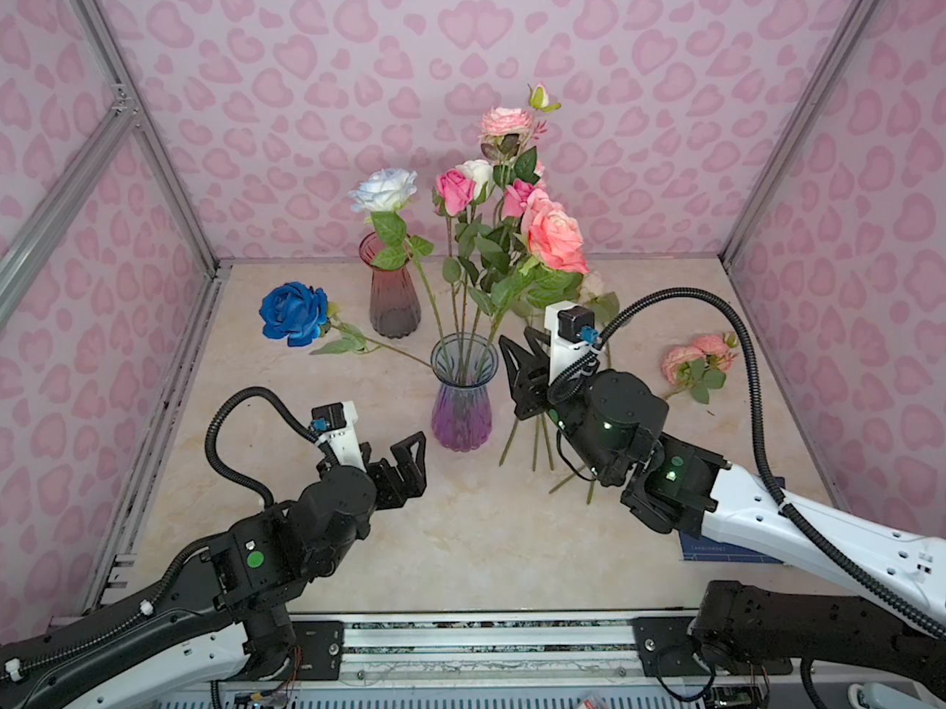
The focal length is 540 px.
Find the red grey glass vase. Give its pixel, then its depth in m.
(395, 307), 1.033 m
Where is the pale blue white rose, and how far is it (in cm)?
(384, 192), 68.4 cm
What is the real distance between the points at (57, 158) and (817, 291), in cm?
129.2
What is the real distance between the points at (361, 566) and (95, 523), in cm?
44.6
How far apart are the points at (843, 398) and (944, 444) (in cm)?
18.0
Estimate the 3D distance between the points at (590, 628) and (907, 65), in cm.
93.8
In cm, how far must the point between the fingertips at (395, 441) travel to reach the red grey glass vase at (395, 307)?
34.1
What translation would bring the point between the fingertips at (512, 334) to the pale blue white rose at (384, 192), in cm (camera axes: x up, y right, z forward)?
18.0, -16.3, -0.8
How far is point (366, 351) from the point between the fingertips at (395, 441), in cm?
14.9
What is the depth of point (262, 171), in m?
1.093
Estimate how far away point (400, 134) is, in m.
1.032
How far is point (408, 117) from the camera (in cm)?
100.7
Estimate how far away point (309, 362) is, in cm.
106.3
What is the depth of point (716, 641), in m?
0.646
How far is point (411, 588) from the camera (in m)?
0.805
